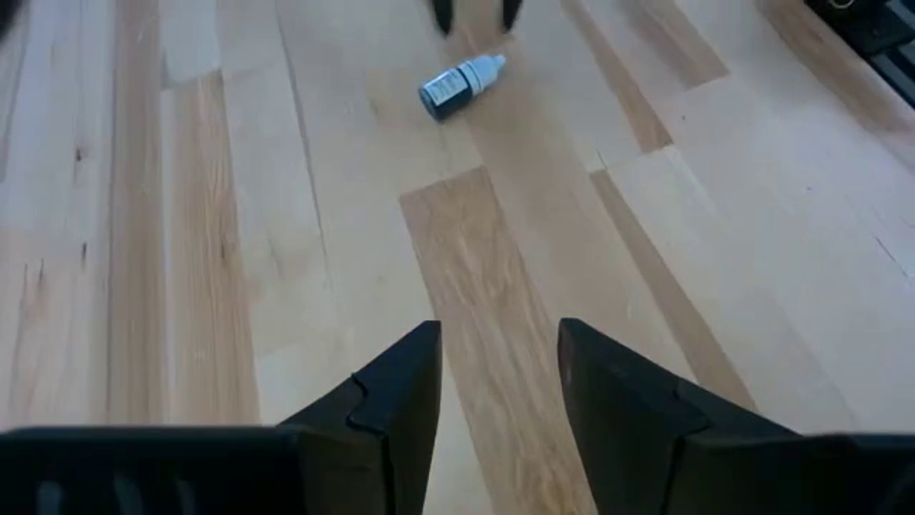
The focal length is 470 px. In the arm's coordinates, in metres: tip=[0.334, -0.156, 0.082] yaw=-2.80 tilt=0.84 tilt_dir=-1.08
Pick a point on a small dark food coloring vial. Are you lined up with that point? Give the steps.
Small dark food coloring vial: pixel (449, 92)
Where the gripper would land, going straight down: (521, 409)
Offset right in the picture ≈ -0.027 m
Offset up in the picture ≈ 0.153 m
Picture right, in the arm's axes = (cos(yaw), sin(yaw)) = (cos(-2.80), sin(-2.80)) = (-0.942, -0.335)
Picture up, in the arm's axes = (-sin(yaw), cos(yaw)) = (0.335, -0.942)
Move = offset right × picture right + offset up × picture up = -0.027 × (-0.942, -0.335) + 0.153 × (0.335, -0.942) = (0.077, -0.135) m
New position = tip + move = (0.334, -0.156) + (0.077, -0.135) = (0.411, -0.291) m
Length of the move = √(0.077² + (-0.135)²) = 0.155 m
Lined up (within 0.02 m)? 0.155 ≥ 0.02, so no
